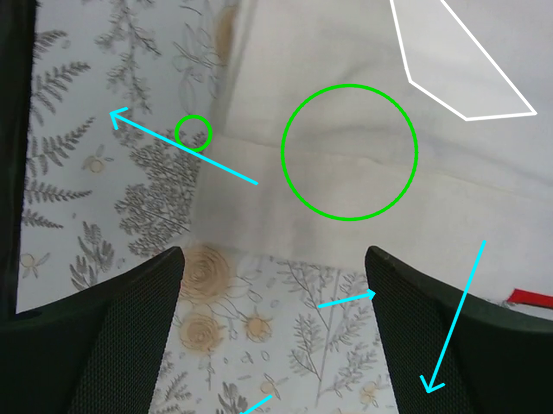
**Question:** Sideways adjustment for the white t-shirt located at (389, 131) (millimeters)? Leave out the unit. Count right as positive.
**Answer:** 73

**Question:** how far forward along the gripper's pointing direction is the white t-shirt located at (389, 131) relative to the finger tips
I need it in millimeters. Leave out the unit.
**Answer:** 98

